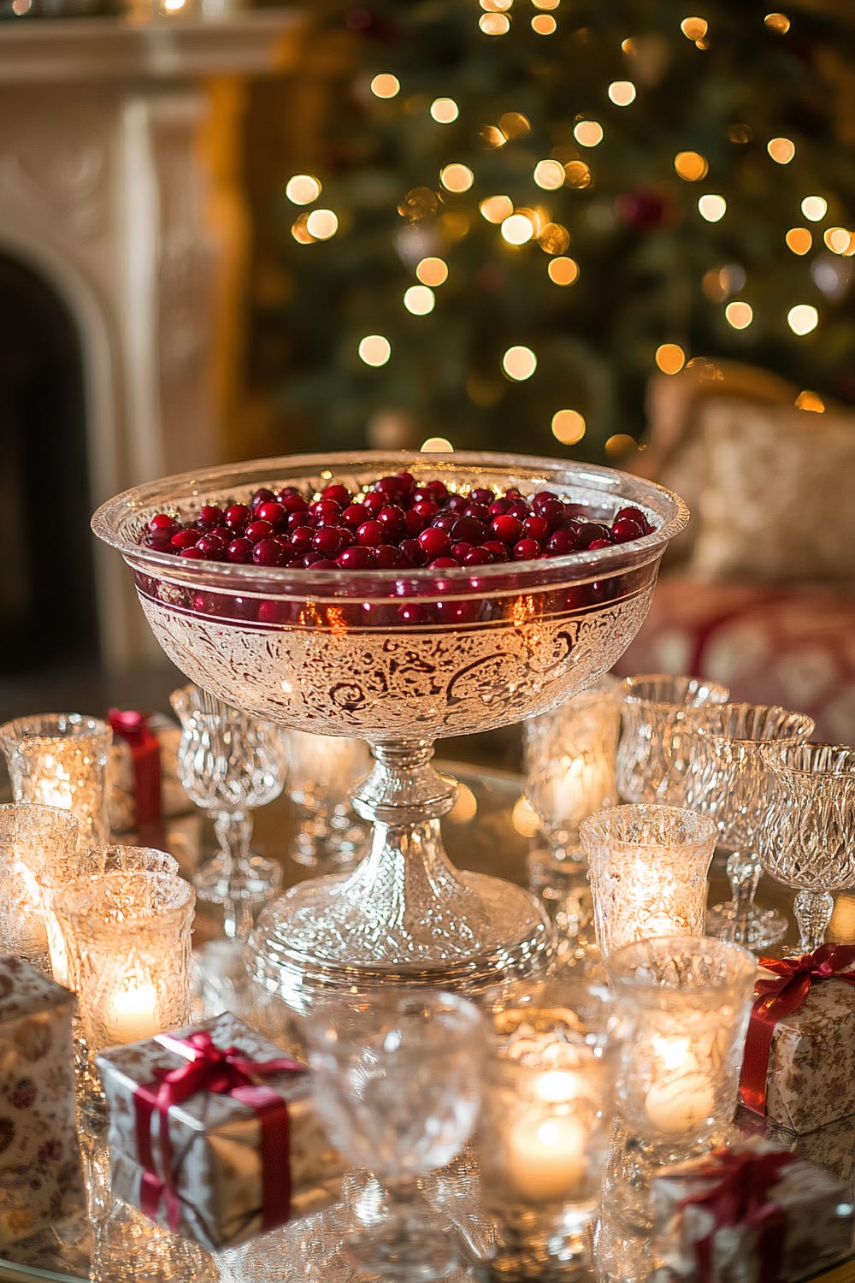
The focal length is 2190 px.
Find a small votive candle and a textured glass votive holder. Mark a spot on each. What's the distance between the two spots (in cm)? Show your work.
Small votive candle: pixel (681, 1037), depth ≈ 85.6 cm
Textured glass votive holder: pixel (546, 1124), depth ≈ 80.7 cm
Difference in the image plane ≈ 6.0 cm
Depth difference = 85.6 − 80.7 = 4.9 cm
Straight-line distance = √(difference in the image plane² + depth difference²) = √(6.0² + 4.9²) = 7.7 cm
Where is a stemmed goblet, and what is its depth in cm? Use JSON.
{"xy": [231, 798], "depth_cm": 113.8}
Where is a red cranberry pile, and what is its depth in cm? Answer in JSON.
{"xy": [392, 526], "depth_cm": 100.9}
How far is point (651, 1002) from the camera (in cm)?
84.2
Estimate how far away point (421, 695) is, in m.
0.94
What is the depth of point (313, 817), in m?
1.25
